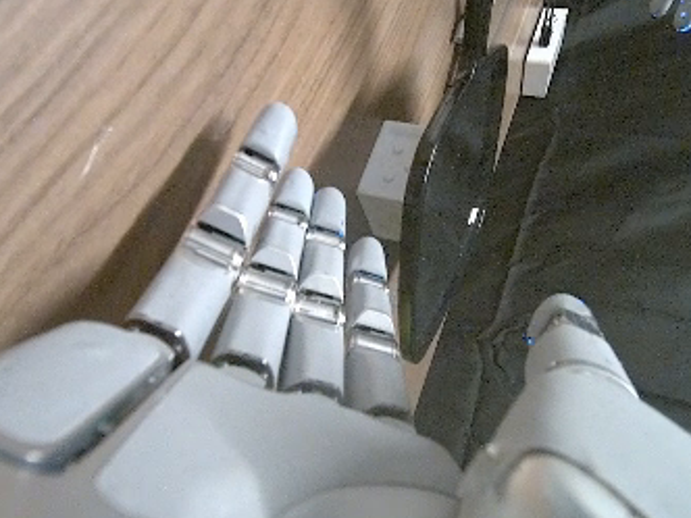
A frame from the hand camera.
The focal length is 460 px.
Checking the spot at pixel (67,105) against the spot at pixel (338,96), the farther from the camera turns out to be the spot at pixel (338,96).
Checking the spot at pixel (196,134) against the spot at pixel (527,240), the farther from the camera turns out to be the spot at pixel (527,240).
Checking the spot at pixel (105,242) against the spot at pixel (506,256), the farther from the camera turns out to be the spot at pixel (506,256).
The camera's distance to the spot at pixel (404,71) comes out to 32.3 cm.
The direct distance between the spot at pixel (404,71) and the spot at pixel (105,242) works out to 24.4 cm.
